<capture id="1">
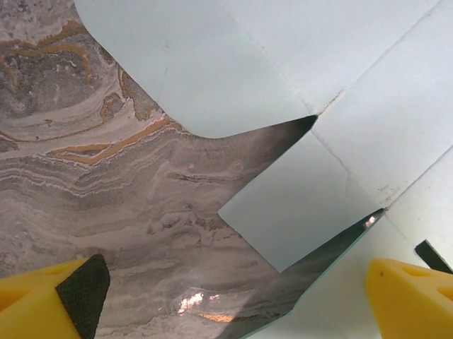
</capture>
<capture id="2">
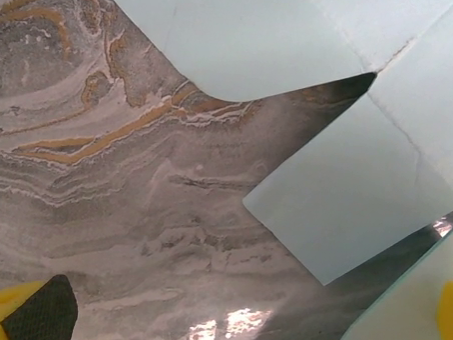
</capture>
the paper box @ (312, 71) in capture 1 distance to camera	9.6 cm
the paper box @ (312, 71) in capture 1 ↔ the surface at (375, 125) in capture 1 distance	3.0 cm
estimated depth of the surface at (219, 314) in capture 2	11.6 cm
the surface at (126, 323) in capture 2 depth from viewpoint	11.7 cm
